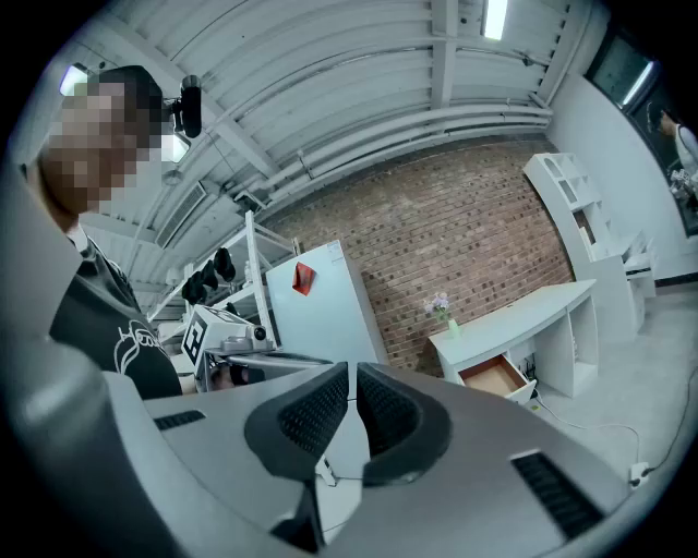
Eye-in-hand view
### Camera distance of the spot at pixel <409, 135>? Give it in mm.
It's roughly 1347 millimeters from the lens.

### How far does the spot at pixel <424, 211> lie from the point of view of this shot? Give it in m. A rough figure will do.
That's 1.48 meters.

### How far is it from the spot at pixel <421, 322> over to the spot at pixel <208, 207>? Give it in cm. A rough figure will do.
I get 271 centimeters.

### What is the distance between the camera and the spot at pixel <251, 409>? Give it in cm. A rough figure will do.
Estimated at 5 centimeters.

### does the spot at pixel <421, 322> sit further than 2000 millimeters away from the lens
no

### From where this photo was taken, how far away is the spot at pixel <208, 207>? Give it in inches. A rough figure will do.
Around 62 inches.

